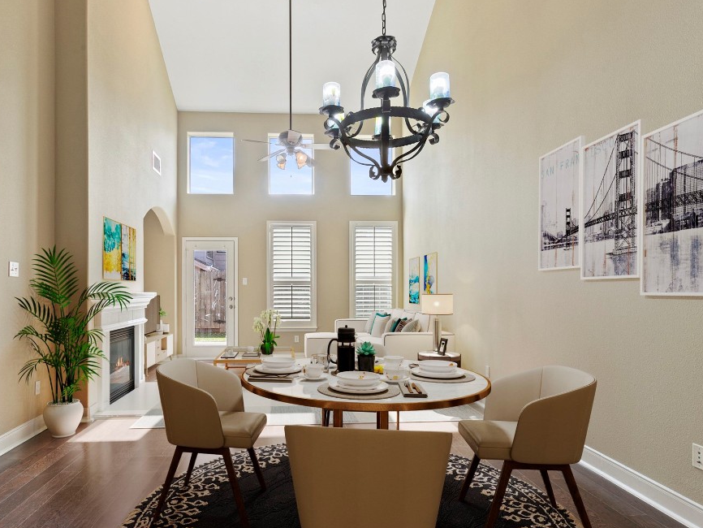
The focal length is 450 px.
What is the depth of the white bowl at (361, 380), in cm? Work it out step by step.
Endpoints: (336, 378), (381, 380)
True size ~ 20.4 cm
Size in pixels = sqrt((381 - 336)**2 + (380 - 378)**2) = 45 px
Distance = focal length * true size / size in pixels = 450 * 20.4 / 45 = 204.0 cm
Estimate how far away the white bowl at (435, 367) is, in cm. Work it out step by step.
Endpoints: (418, 367), (458, 368)
True size ~ 21.4 cm
Size in pixels = sqrt((458 - 418)**2 + (368 - 367)**2) = 40 px
Distance = focal length * true size / size in pixels = 450 * 21.4 / 40 = 240.8 cm
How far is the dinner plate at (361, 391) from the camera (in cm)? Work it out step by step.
Endpoints: (328, 389), (388, 388)
True size ~ 26.7 cm
Size in pixels = sqrt((388 - 328)**2 + (389 - 388)**2) = 60 px
Distance = focal length * true size / size in pixels = 450 * 26.7 / 60 = 200.2 cm
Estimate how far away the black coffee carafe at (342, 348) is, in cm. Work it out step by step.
Endpoints: (341, 327), (341, 371)
True size ~ 23.9 cm
Size in pixels = 371 - 327 = 44 px
Distance = focal length * true size / size in pixels = 450 * 23.9 / 44 = 244.4 cm
